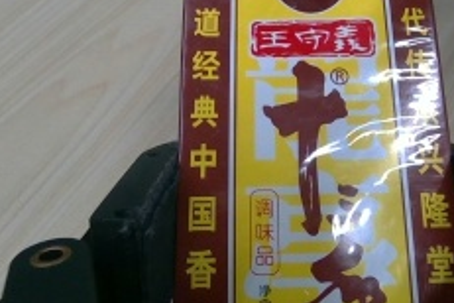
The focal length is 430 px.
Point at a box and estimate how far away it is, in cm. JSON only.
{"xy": [323, 284], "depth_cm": 7.4}
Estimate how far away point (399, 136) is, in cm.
8.1
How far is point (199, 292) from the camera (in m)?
0.074
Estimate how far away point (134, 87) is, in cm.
20.8
